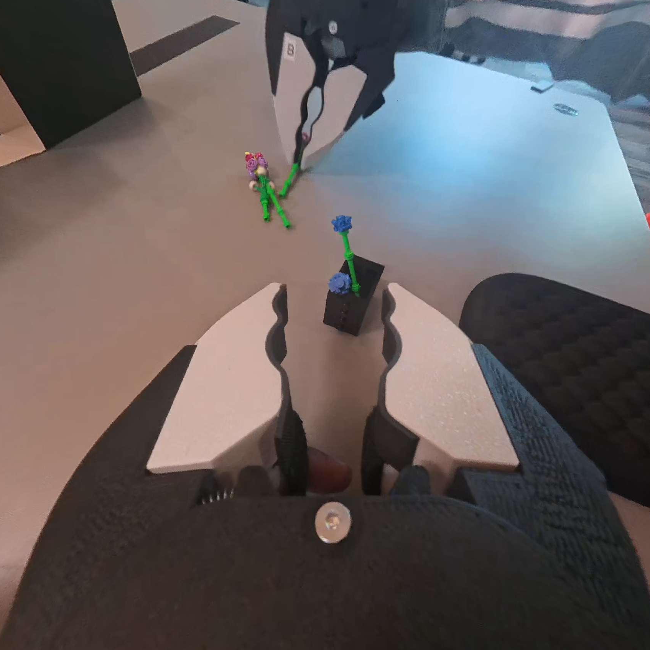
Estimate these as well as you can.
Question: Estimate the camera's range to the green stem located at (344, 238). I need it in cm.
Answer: 17.1 centimeters.

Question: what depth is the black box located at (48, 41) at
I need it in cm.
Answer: 23.0 centimeters.

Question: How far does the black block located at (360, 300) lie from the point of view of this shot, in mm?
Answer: 171 millimeters.

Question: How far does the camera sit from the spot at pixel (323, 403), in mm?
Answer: 174 millimeters.

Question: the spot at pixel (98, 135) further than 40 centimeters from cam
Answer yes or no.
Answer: No.

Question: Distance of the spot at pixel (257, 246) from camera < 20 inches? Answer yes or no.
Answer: Yes.

